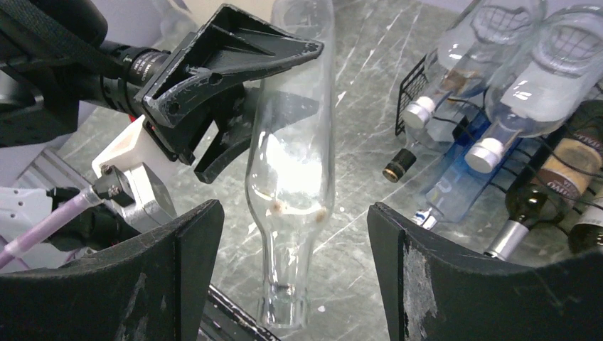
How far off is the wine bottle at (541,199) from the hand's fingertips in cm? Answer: 41.3 centimeters.
